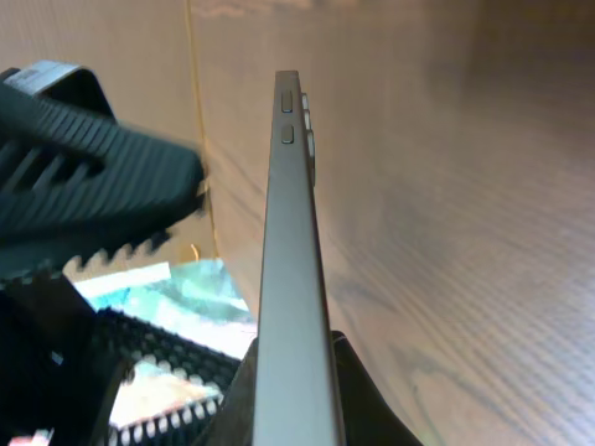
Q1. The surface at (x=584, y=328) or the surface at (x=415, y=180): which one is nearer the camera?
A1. surface at (x=584, y=328)

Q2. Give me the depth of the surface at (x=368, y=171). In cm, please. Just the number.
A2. 25.6

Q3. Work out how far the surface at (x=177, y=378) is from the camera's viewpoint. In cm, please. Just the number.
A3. 14.1

